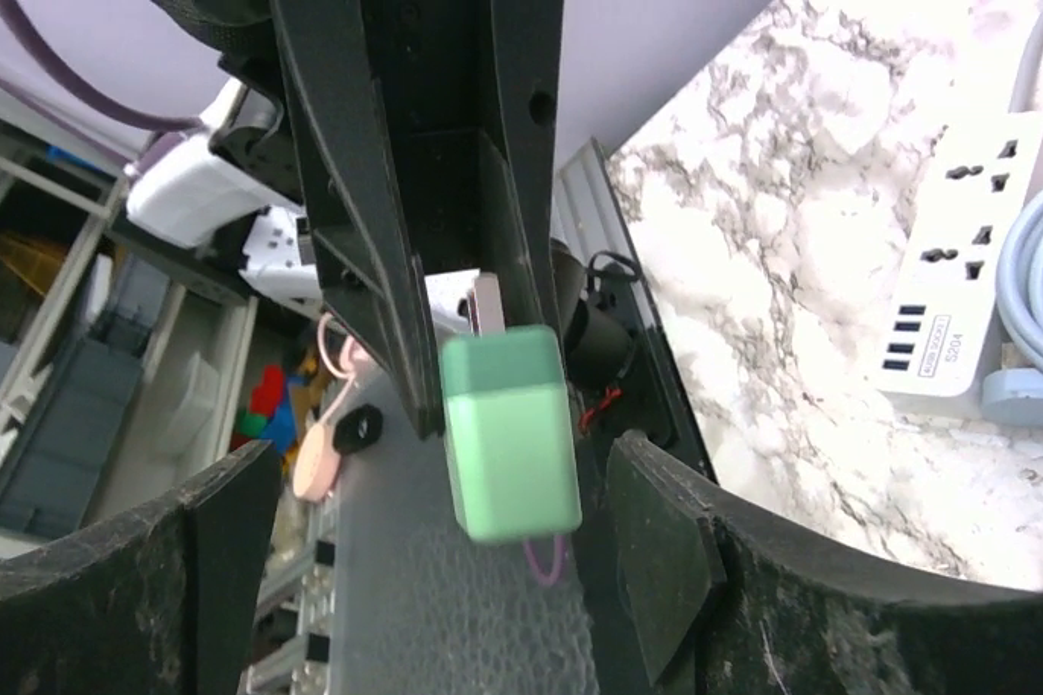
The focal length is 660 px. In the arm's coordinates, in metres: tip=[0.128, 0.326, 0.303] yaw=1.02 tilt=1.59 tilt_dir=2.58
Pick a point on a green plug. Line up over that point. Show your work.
Green plug: pixel (511, 434)
Spot straight below the gripper: (957, 681)
Gap right in the image ~ 0.016 m, after correcting for the viewing angle (in raw pixels, the point is left of the landing spot)
Gap up in the image ~ -0.002 m
Image right, in the arm's axes = (cos(yaw), sin(yaw)) = (cos(1.02), sin(1.02)) = (0.523, 0.852)
Image up, in the arm's axes = (-sin(yaw), cos(yaw)) = (-0.852, 0.523)
Move = gap right * image right + gap up * image up = 0.016 * (0.523, 0.852) + (-0.002) * (-0.852, 0.523) = (0.010, 0.013) m
New position = tip + move = (0.128, 0.326) + (0.010, 0.013) = (0.138, 0.339) m
Distance to move = sqrt(0.010**2 + 0.013**2) = 0.016 m
Lined up before the move (within 0.02 m)? 0.016 < 0.02, so yes
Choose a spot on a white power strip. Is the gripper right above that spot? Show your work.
White power strip: pixel (958, 274)
Spot straight below the gripper: (957, 681)
Gap right in the image ~ 0.091 m
Gap up in the image ~ 0.166 m
Image right, in the arm's axes = (cos(yaw), sin(yaw)) = (cos(1.02), sin(1.02)) = (0.523, 0.852)
Image up, in the arm's axes = (-sin(yaw), cos(yaw)) = (-0.852, 0.523)
Move = gap right * image right + gap up * image up = 0.091 * (0.523, 0.852) + 0.166 * (-0.852, 0.523) = (-0.094, 0.164) m
New position = tip + move = (0.128, 0.326) + (-0.094, 0.164) = (0.034, 0.490) m
Distance to move = sqrt((-0.094)**2 + 0.164**2) = 0.189 m
Lined up (within 0.02 m)? 0.189 >= 0.02, so no
